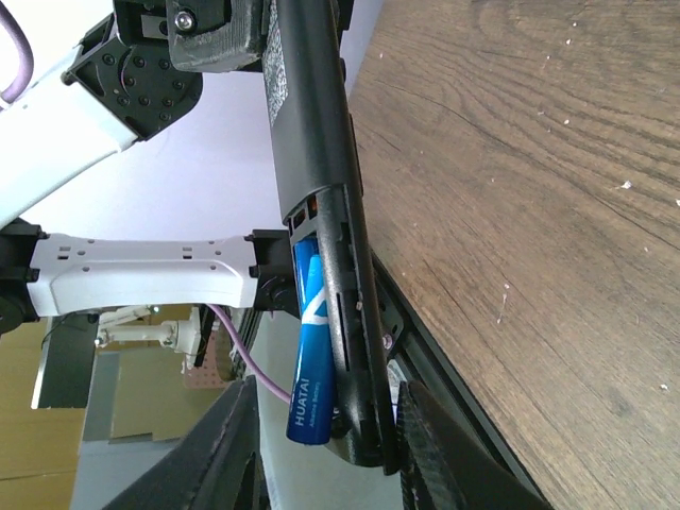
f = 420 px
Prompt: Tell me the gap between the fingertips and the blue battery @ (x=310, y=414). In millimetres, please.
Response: 9

